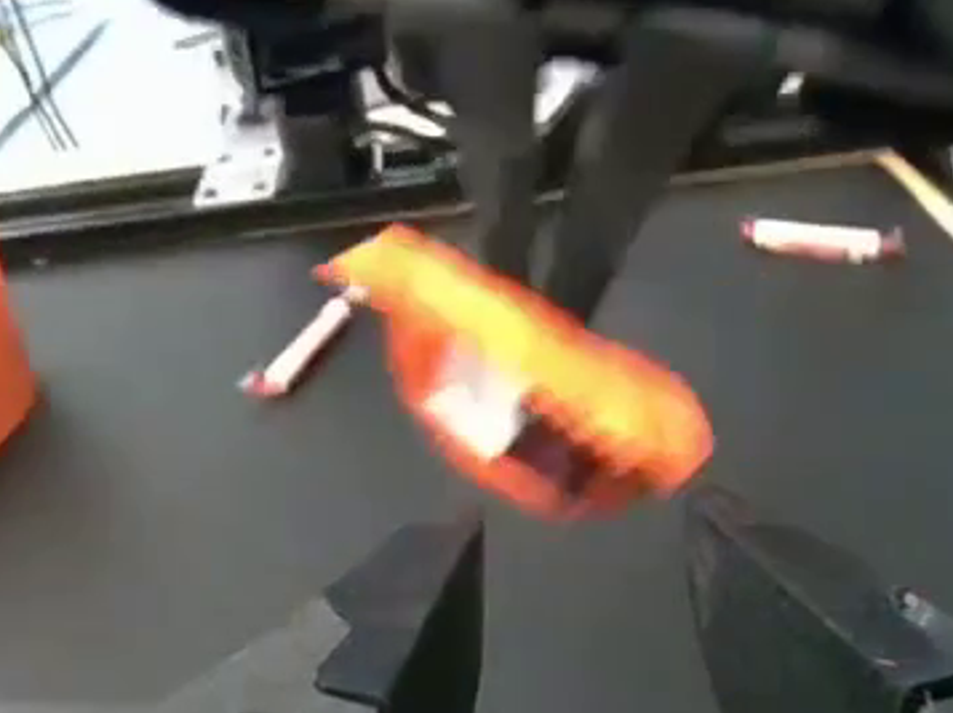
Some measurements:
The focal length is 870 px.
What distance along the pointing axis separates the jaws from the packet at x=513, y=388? 1.5 centimetres
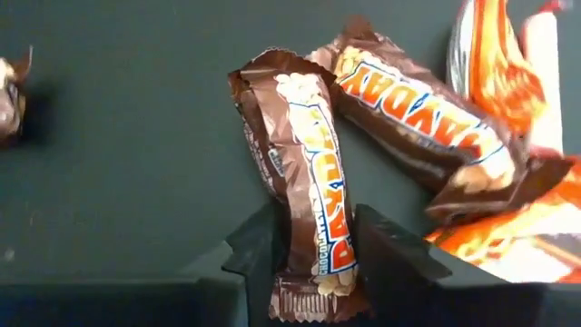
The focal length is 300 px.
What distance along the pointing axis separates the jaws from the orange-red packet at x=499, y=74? 1.2 centimetres
